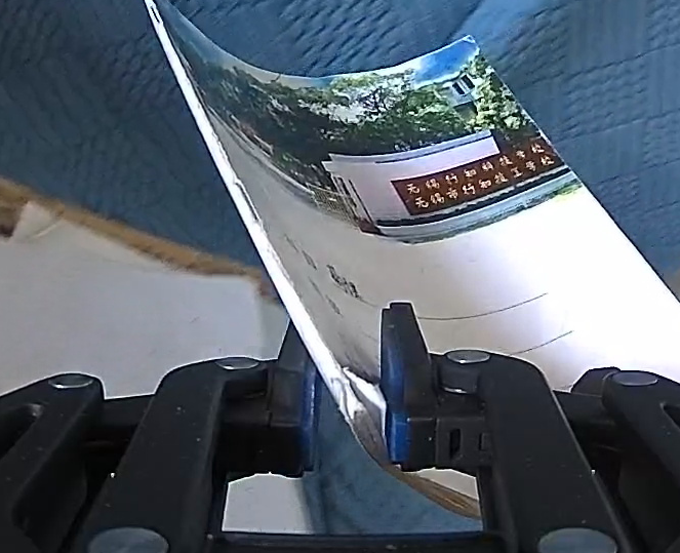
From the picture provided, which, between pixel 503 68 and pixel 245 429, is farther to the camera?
pixel 503 68

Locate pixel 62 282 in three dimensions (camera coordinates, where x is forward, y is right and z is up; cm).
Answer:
(36.7, -13.8, -0.6)

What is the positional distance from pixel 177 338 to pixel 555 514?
0.34 metres

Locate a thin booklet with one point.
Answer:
(423, 212)

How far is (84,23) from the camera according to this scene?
419 millimetres

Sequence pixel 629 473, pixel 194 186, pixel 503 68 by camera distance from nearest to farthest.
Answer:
pixel 629 473 < pixel 503 68 < pixel 194 186

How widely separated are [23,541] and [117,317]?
32.4 cm

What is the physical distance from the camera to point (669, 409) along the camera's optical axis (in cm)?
9.0

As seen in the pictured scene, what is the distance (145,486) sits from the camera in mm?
74

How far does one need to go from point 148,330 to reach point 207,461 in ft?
1.03

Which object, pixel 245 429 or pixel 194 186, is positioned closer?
pixel 245 429

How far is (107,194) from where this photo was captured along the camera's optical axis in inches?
18.25

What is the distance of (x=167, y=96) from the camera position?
472 millimetres

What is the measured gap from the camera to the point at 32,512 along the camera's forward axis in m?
0.07

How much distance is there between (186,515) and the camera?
70mm

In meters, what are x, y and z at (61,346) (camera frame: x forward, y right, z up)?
(0.349, -0.131, -0.036)

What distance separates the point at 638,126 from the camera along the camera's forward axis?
0.51m

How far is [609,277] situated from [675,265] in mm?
498
